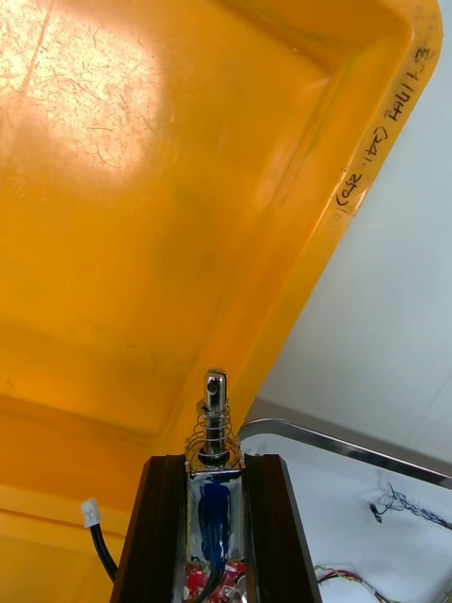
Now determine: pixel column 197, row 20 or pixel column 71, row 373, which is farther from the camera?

Pixel column 71, row 373

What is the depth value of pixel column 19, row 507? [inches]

Approximately 7.7 in

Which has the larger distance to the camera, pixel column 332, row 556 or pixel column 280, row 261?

Pixel column 332, row 556

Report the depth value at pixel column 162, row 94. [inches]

Approximately 8.2 in

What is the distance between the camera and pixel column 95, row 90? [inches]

Approximately 8.0 in

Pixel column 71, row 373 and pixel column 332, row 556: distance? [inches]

Approximately 11.6 in

